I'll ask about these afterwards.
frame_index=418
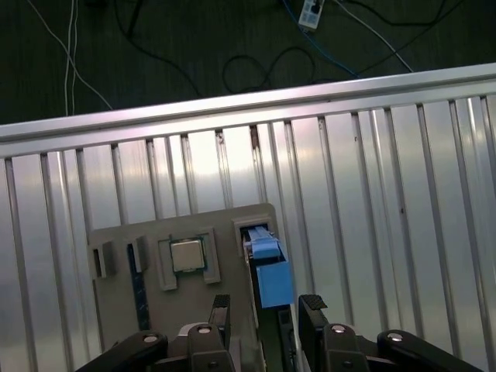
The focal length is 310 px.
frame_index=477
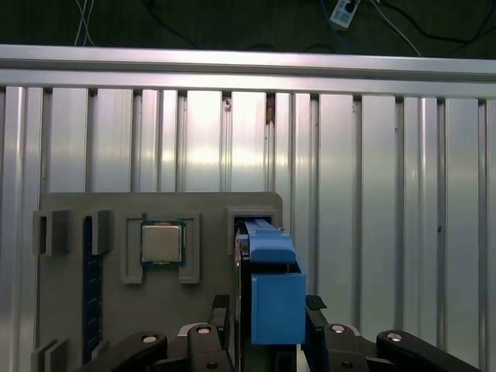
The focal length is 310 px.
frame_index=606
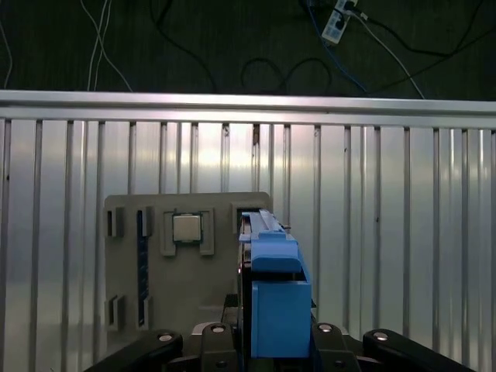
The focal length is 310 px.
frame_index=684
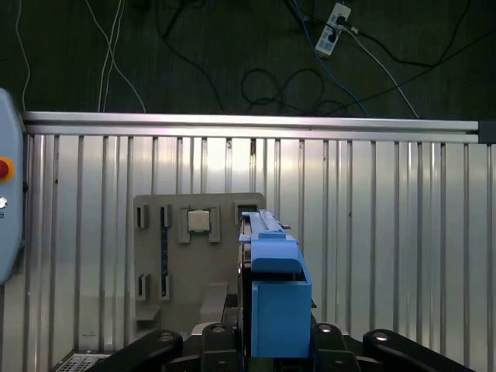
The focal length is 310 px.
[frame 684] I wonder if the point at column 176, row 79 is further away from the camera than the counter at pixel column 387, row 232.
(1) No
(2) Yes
2

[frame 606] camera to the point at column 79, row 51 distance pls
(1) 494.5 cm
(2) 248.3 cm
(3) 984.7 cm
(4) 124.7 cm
4

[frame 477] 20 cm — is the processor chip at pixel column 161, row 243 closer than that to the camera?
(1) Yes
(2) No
2

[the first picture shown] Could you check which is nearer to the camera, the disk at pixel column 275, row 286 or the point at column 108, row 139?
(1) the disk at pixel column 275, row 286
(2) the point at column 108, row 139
1

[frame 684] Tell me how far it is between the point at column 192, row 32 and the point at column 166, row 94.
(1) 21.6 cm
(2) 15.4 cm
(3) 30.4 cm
3

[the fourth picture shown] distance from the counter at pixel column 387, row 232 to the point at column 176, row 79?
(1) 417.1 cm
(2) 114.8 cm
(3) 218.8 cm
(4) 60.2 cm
2

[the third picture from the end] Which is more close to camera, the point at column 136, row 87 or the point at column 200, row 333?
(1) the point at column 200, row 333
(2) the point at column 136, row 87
1

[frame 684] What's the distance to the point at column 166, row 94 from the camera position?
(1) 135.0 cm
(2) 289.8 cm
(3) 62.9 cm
1

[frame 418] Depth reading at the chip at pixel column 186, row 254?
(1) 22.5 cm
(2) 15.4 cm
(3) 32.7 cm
3

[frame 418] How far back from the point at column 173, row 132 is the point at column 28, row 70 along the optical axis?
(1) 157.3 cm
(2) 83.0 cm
2

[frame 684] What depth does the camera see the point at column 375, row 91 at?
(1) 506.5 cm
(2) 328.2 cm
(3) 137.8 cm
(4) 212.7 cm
3

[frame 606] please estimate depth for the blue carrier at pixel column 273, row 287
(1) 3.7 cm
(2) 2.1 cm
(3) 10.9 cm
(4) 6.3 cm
3

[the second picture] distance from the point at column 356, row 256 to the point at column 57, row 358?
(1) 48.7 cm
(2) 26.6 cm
2

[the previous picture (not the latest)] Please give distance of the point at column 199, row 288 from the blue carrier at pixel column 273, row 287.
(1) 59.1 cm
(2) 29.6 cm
2

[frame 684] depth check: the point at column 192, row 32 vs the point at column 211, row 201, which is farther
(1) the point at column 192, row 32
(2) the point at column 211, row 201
1

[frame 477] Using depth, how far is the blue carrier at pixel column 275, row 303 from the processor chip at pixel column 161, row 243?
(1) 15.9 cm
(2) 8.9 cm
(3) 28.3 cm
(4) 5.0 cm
1

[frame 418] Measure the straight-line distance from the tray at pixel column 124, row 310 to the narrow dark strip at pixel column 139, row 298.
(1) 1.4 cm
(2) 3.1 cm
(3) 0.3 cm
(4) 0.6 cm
2

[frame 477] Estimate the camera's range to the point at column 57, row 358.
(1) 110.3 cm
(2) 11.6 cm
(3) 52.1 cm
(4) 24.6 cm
4

